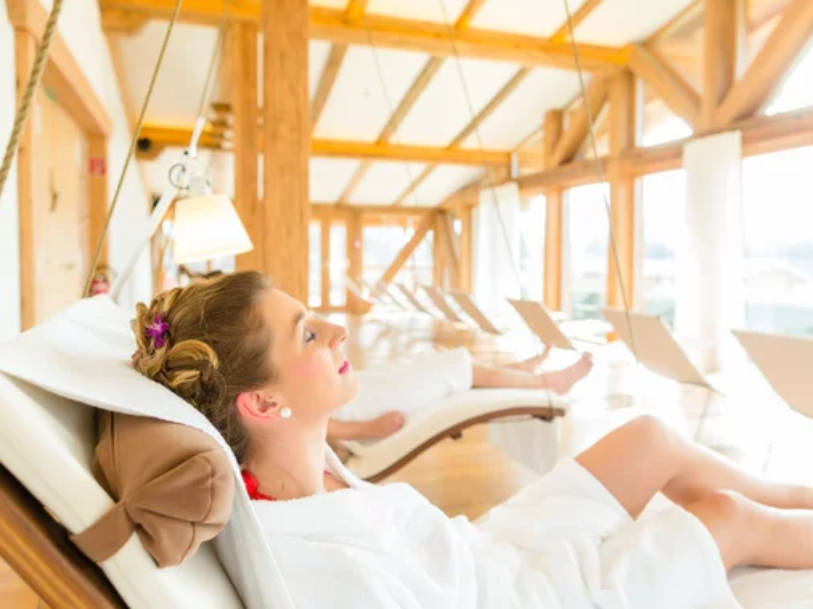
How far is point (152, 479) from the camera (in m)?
0.61
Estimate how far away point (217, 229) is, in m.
2.21
